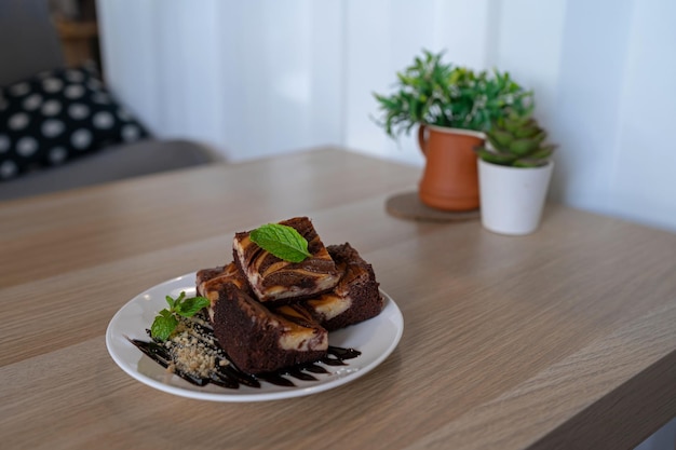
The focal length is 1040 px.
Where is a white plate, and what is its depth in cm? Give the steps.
Pixel: (160, 379)
Edge pixels: (106, 344), (387, 355)
Apparent size = sqrt((387 - 106)**2 + (355 - 344)**2) = 281 px
Actual size ~ 18.5 cm
Distance = focal length * actual size / apparent size = 1040 * 18.5 / 281 = 68.5 cm
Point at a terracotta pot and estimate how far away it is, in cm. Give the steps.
Pixel: (449, 167)
Edge pixels: (446, 128), (453, 209)
Apparent size = sqrt((453 - 446)**2 + (209 - 128)**2) = 81 px
Actual size ~ 7.7 cm
Distance = focal length * actual size / apparent size = 1040 * 7.7 / 81 = 98.9 cm
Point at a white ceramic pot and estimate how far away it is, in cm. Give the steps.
Pixel: (512, 196)
Edge pixels: (488, 229), (550, 162)
Apparent size = sqrt((550 - 488)**2 + (229 - 162)**2) = 91 px
Actual size ~ 8.1 cm
Distance = focal length * actual size / apparent size = 1040 * 8.1 / 91 = 92.6 cm
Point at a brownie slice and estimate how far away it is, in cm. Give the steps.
Pixel: (264, 333)
Edge pixels: (214, 314), (322, 357)
Apparent size = sqrt((322 - 214)**2 + (357 - 314)**2) = 116 px
Actual size ~ 7.3 cm
Distance = focal length * actual size / apparent size = 1040 * 7.3 / 116 = 65.4 cm
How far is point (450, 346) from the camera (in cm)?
71.9
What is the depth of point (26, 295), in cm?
79.7
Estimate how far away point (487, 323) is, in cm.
75.3
